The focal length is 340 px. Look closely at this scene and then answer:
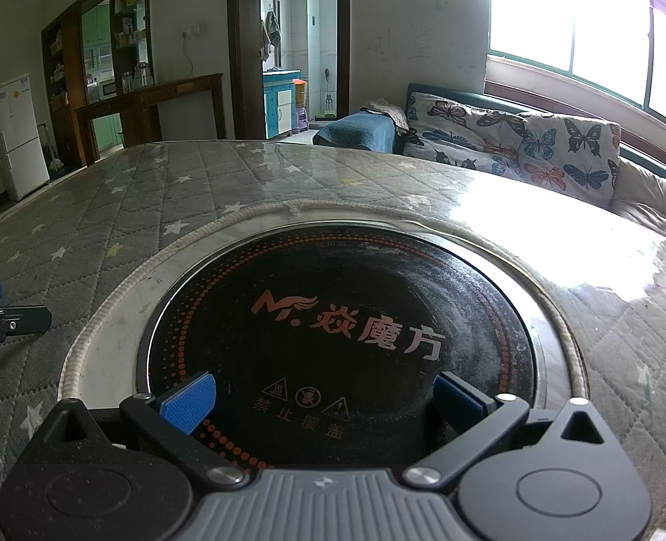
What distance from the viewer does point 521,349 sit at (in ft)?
0.589

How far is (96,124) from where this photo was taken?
3020 millimetres

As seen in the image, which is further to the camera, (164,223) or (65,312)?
(164,223)

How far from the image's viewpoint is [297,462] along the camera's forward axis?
0.117m

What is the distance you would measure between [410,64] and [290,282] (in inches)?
76.28

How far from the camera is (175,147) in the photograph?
56.1 cm

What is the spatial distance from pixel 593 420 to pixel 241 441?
129 millimetres

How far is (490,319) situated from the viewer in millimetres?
201

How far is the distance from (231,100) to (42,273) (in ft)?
7.776

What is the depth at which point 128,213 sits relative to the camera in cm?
32.2

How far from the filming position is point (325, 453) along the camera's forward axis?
0.121 meters

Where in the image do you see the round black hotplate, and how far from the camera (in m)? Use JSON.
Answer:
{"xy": [336, 317], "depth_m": 0.201}

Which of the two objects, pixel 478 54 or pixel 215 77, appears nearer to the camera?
pixel 478 54

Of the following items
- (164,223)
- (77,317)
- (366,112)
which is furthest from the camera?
(366,112)

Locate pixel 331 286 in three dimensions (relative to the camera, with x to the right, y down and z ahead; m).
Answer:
(-0.001, 0.011, 0.226)

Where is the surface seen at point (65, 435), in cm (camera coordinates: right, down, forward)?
(-7.4, 4.4, 6.2)

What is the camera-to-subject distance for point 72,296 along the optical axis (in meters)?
0.207

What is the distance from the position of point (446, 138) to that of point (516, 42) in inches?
56.39
